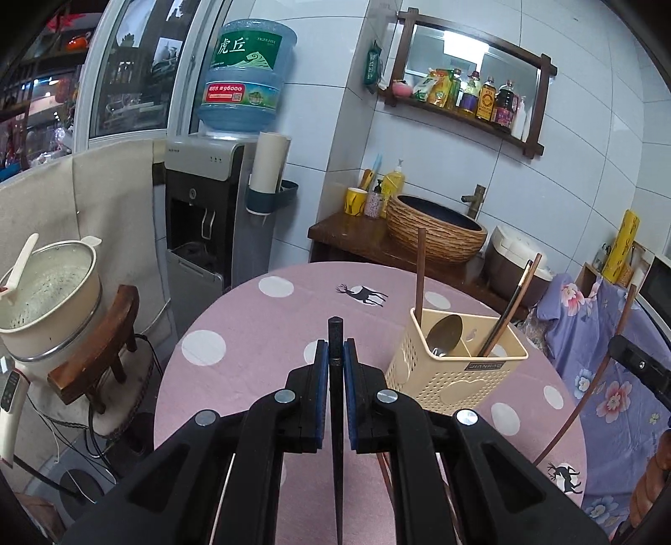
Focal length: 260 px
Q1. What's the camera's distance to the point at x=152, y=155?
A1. About 60.5 centimetres.

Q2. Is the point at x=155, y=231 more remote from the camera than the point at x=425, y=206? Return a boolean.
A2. false

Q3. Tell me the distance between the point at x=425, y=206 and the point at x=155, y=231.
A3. Best guess: 105.3 centimetres.

